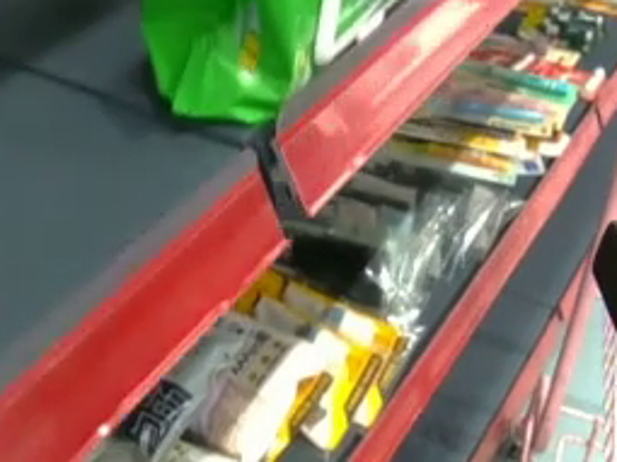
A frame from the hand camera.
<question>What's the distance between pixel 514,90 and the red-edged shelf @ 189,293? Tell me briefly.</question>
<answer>~0.944 m</answer>
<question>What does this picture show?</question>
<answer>It shows a tilted, slightly blurry view of dark shelves with red edges, holding a green package and rows of packaged goods.</answer>
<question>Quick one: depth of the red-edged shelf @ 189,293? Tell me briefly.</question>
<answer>0.296 m.</answer>
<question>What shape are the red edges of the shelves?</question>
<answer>They are long, straight strips.</answer>
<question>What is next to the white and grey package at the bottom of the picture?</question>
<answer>Some yellow and white packets are next to it.</answer>
